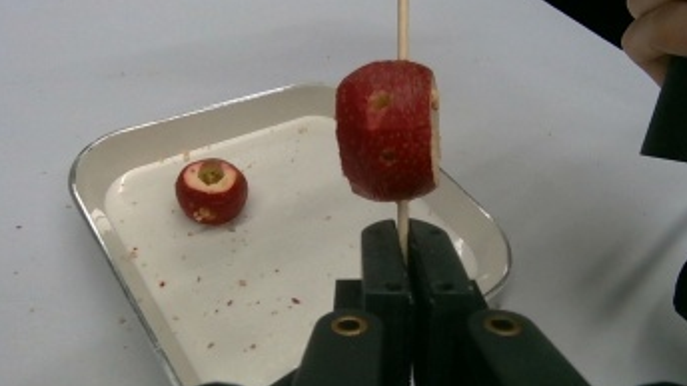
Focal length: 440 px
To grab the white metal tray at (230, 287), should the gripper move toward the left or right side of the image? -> left
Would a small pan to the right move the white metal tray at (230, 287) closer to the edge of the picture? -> yes
